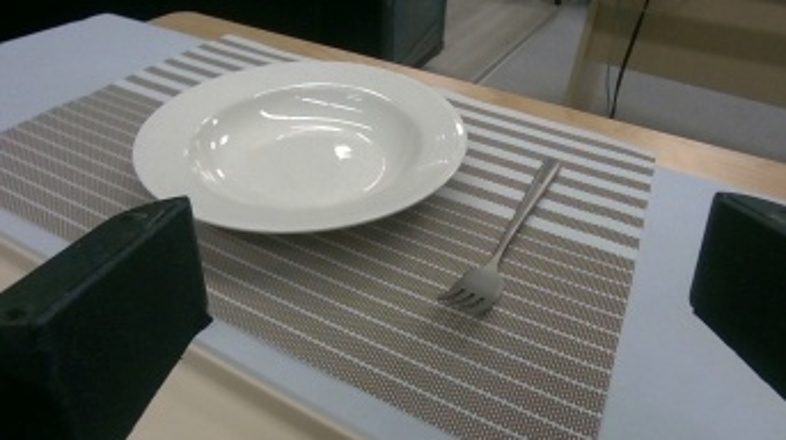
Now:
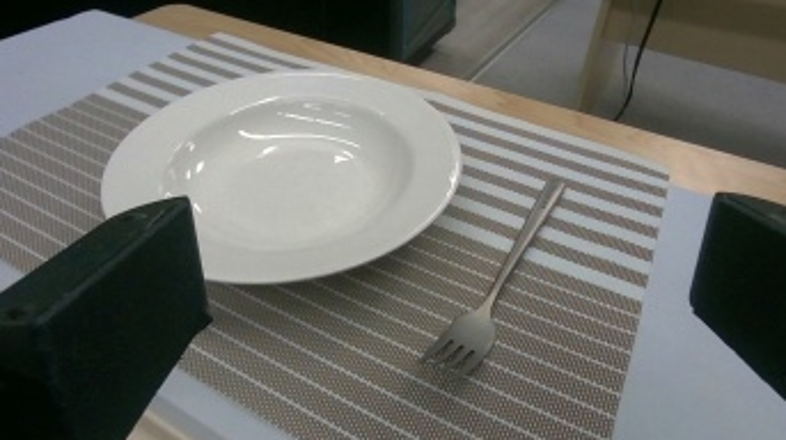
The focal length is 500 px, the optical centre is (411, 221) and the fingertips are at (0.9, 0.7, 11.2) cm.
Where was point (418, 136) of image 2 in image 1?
[425, 119]
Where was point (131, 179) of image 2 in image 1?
[160, 148]
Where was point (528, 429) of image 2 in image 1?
[536, 363]
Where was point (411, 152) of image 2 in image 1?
[419, 133]
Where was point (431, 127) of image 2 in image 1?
[438, 111]
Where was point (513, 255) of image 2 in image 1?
[515, 222]
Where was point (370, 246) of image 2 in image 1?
[378, 209]
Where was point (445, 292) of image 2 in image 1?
[451, 250]
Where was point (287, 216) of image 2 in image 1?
[304, 184]
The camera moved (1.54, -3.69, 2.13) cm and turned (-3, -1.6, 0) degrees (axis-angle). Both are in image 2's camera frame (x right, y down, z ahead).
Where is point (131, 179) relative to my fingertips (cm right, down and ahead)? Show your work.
In image 1: (160, 148)
Lens distortion: small
Corrected for the turn = (160, 148) rotated by (3, 1.6, 0) degrees = (175, 122)
Parallax in y = 122 - 179 = -57 px
Pixels from centre = 122 - 221 = -99 px
Depth = (focal length × move down - pixels from centre × move ahead) / parallax = (500 × (-3.69) - (-99) × 2.13) / (-57) = (-1845 - (-210.87)) / (-57) = -1634.13 / (-57) = 28.7 cm
Right of the camera = (x - centre x) × depth / focal length = (131 - 411) × 28.7 / 500 = -16.1 cm
Down from the camera = (y - centre y) × depth / focal length = (179 - 221) × 28.7 / 500 = -2.4 cm
Offset = (right, down, depth) - fingertips = (-16.1, -2.4, 28.7) - (0.9, 0.7, 11.2) = (-17.0, -3.1, 17.5) cm
Would the fingertips close on that exact spot? no
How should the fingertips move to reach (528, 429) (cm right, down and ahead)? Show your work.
In image 1: (536, 363)
Lens distortion: small
Corrected for the turn = (536, 363) rotated by (3, 1.6, 0) degrees = (549, 336)
Parallax in y = 336 - 429 = -93 px
Pixels from centre = 336 - 221 = 115 px
Depth = (focal length × move down - pixels from centre × move ahead) / parallax = (500 × (-3.69) - 115 × 2.13) / (-93) = (-1845 - 244.95) / (-93) = -2089.95 / (-93) = 22.5 cm
Right of the camera = (x - centre x) × depth / focal length = (528 - 411) × 22.5 / 500 = 5.3 cm
Down from the camera = (y - centre y) × depth / focal length = (429 - 221) × 22.5 / 500 = 9.4 cm
Offset = (right, down, depth) - fingertips = (5.3, 9.4, 22.5) - (0.9, 0.7, 11.2) = (4.4, 8.7, 11.3) cm
Would the fingertips close on that exact spot? no
